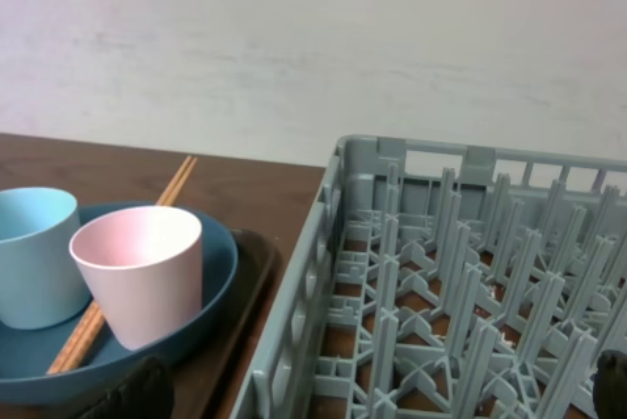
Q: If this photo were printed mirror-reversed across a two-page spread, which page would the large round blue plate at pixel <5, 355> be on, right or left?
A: right
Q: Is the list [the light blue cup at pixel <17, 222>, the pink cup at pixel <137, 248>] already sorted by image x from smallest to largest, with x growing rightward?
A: yes
